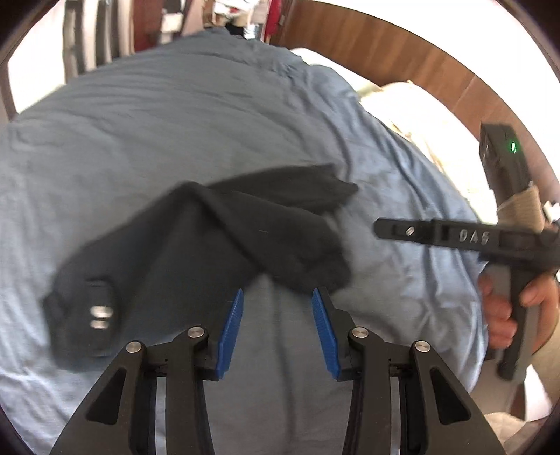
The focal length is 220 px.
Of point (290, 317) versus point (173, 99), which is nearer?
point (290, 317)

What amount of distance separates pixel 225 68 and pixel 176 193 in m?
0.637

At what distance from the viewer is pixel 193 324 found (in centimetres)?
20.3

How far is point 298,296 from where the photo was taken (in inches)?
10.65

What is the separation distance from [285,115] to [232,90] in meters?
0.192

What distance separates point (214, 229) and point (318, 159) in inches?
10.75

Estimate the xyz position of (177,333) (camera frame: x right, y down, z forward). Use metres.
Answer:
(-0.105, 0.099, 0.193)

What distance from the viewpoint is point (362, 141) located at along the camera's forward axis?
0.509 meters

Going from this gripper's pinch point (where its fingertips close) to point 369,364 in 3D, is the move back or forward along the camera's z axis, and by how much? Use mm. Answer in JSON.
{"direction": "back", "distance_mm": 70}

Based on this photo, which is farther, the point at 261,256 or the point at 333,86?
the point at 333,86

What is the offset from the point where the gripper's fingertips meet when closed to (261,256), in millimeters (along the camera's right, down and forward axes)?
(-21, -12, 142)

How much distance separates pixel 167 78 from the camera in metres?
0.490

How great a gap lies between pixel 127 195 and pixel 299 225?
0.915 ft

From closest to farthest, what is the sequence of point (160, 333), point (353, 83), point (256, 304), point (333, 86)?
point (160, 333), point (256, 304), point (333, 86), point (353, 83)

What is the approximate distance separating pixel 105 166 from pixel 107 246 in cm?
20.5

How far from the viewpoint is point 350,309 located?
27.7cm

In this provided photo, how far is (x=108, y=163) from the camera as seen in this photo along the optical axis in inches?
11.77

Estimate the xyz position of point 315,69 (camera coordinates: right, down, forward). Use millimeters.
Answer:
(128, -592, 583)

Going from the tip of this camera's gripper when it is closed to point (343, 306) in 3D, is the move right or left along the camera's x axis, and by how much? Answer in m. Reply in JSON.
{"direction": "right", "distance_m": 0.089}

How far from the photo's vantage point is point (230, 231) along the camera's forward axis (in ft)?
0.895

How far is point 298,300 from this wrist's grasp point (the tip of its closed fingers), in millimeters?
147

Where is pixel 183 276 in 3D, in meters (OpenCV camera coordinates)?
(-0.109, 0.044, 0.228)

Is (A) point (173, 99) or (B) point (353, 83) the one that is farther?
(B) point (353, 83)

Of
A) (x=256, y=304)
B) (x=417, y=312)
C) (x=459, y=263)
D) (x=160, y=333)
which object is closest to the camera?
(x=160, y=333)

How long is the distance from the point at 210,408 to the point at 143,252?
20.2 centimetres

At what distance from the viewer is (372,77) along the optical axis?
751 millimetres

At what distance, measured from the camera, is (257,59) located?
2.128 ft
